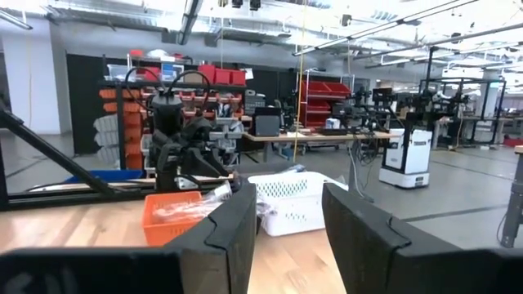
What's the sideways correction so the jaws line up with the orange basket at (x=162, y=232)? Reply in plain English.

Seen from the wrist camera, the orange basket at (x=162, y=232) is offset from the fingertips by 179 millimeters left.

For a straight-on approach to the white basket at (x=291, y=223), what lateral and vertical repositioning does the gripper need first? Reply in plain English.

The planar move that aligns the end effector with the white basket at (x=291, y=223) is 45 millimeters right and 266 millimeters down.

Moving forward 580 millimeters along where it's aimed, does the hand stay short of the orange basket at (x=162, y=232)?

Nope.

